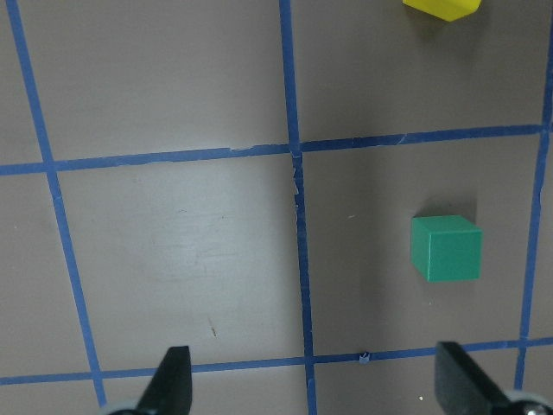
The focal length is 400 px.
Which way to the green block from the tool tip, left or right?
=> right
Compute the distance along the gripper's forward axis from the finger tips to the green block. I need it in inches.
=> 8.0
